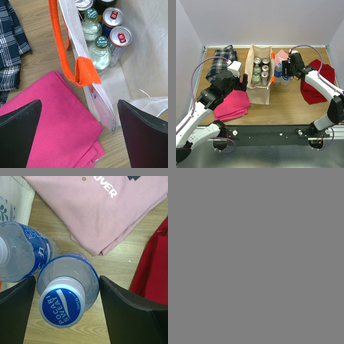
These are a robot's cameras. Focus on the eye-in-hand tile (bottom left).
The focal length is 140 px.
**Question:** Need depth of the Pocari Sweat bottle at pixel x=64, y=305 from the camera. Report lengths in metres. Answer in JSON.
**Answer:** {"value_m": 0.085}

